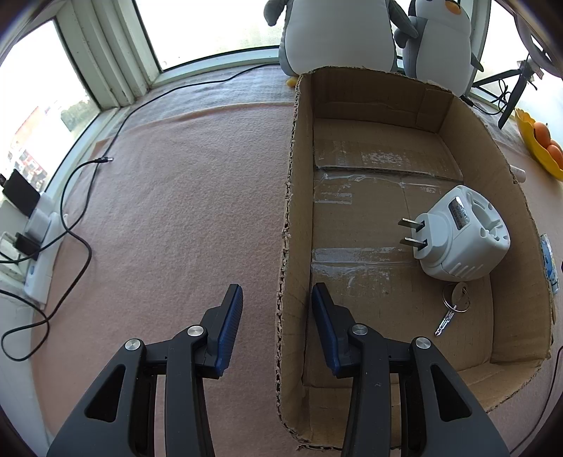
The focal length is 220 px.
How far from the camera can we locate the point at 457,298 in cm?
10.7

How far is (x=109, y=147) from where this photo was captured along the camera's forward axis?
0.253 meters

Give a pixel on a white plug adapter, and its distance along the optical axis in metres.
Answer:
(461, 239), 0.085 metres

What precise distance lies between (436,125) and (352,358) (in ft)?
0.834

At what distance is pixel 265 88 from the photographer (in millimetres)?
264

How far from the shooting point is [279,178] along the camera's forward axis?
17.7 centimetres

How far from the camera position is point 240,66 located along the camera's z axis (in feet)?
1.036

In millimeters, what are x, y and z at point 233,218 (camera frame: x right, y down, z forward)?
(-34, -13, 165)

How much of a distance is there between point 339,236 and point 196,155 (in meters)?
0.163

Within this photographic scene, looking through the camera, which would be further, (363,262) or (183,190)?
(183,190)

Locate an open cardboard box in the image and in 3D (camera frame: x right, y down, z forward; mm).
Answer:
(372, 95), at (97, -142, 173)

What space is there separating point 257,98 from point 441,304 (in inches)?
11.96

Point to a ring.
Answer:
[454,302]

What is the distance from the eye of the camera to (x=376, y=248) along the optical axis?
0.451 feet

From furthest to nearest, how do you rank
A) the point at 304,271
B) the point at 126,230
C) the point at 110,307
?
1. the point at 126,230
2. the point at 110,307
3. the point at 304,271

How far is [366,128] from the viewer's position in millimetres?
192

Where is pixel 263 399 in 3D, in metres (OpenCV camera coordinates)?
(-0.009, 0.101, 0.106)

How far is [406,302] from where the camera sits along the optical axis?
0.387 feet

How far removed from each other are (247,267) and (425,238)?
0.116 m
